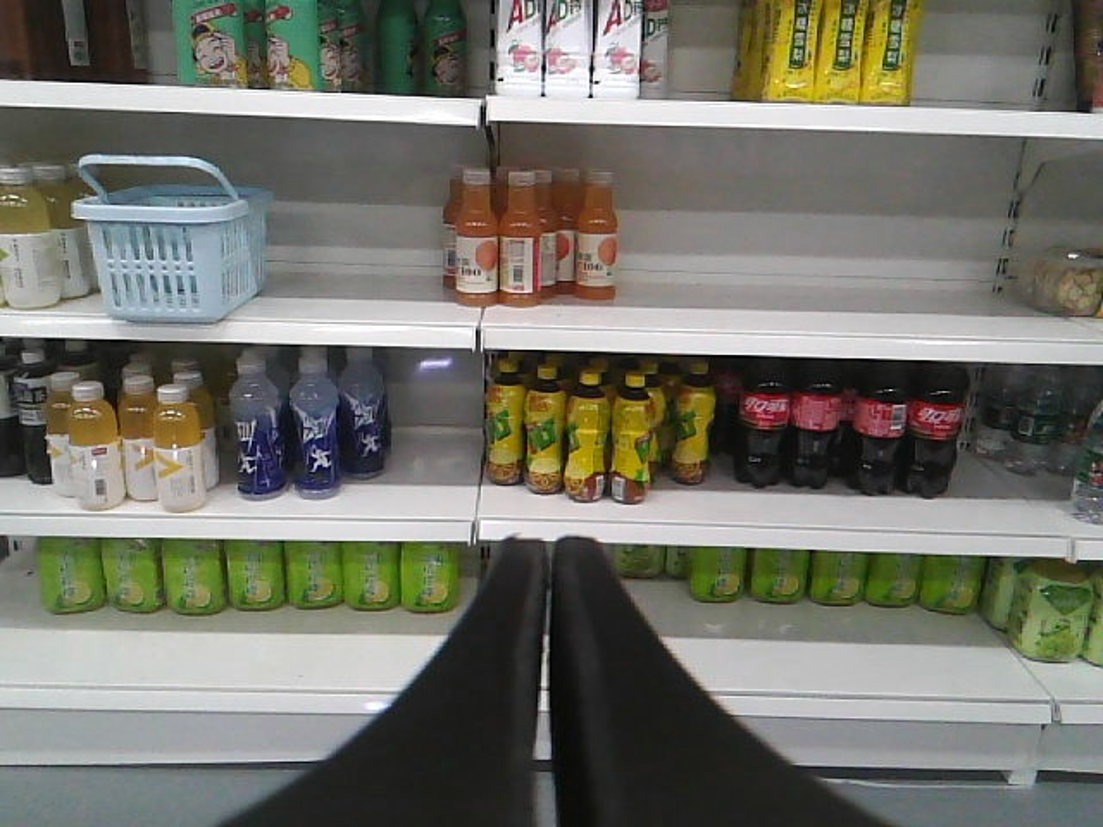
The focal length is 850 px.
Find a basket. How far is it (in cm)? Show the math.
Position in the image: (166, 259)
Edge pixels: (88, 237), (265, 241)
Apparent span = √((265 − 88)² + (241 − 237)²) = 177 px
Physical span ≈ 24.8 cm
Distance = focal length × physical span ÷ apparent span = 850 × 24.8 ÷ 177 = 119.1 cm
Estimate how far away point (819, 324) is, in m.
1.23
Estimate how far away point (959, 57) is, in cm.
134.7
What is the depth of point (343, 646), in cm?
137.5
